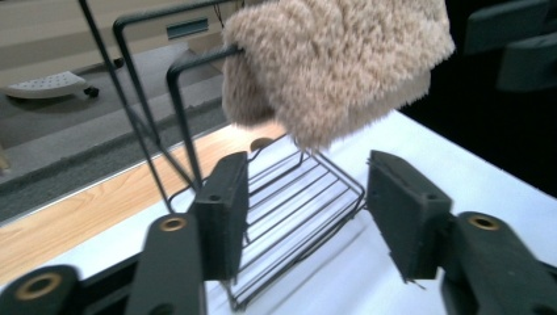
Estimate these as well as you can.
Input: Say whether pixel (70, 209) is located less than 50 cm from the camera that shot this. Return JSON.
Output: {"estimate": true}
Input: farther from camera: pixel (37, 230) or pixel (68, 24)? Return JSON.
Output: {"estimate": "pixel (68, 24)"}
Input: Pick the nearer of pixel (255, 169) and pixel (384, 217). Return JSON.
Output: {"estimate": "pixel (384, 217)"}
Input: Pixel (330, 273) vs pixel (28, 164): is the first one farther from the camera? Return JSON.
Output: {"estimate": false}
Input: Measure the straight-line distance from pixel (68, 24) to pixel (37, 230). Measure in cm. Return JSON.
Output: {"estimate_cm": 101.3}
